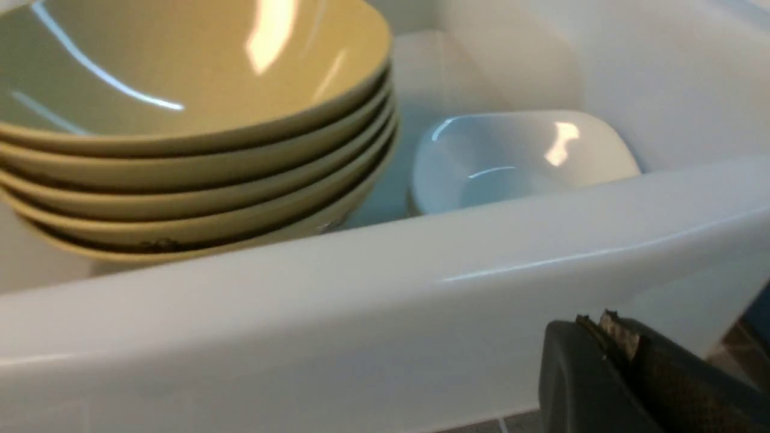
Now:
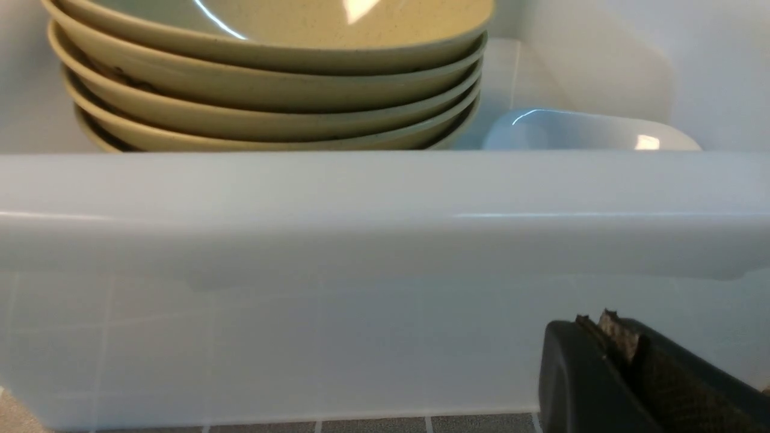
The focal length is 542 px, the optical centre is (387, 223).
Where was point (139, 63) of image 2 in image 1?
[56, 164]
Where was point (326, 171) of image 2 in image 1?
[245, 272]
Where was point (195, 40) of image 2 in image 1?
[105, 137]
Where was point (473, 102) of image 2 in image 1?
[393, 130]
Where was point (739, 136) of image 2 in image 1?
[647, 117]
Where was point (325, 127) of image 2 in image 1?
[251, 193]
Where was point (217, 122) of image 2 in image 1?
[144, 207]
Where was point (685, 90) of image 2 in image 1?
[595, 75]
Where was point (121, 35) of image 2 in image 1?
[32, 141]
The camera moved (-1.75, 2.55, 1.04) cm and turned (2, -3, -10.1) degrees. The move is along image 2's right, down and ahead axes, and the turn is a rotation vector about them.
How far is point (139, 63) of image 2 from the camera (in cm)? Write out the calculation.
In image 1: (56, 164)
Lens distortion: small
Corrected for the turn = (56, 164) rotated by (-2, 3, 10.1) degrees = (108, 132)
Disparity in y = 132 - 63 = 69 px
Pixels from centre = 132 - 223 = -91 px
Depth = (focal length * move down - pixels from centre * move ahead) / disparity = (542 * 2.55 - (-91) * 1.04) / 69 = (1382.1 - (-94.64)) / 69 = 1476.74 / 69 = 21.4 cm
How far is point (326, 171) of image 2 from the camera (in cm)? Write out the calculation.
In image 1: (245, 272)
Lens distortion: small
Corrected for the turn = (245, 272) rotated by (-2, 3, 10.1) degrees = (266, 267)
Disparity in y = 267 - 171 = 96 px
Pixels from centre = 267 - 223 = 44 px
Depth = (focal length * move down - pixels from centre * move ahead) / disparity = (542 * 2.55 - 44 * 1.04) / 96 = (1382.1 - 45.76) / 96 = 1336.34 / 96 = 13.9 cm
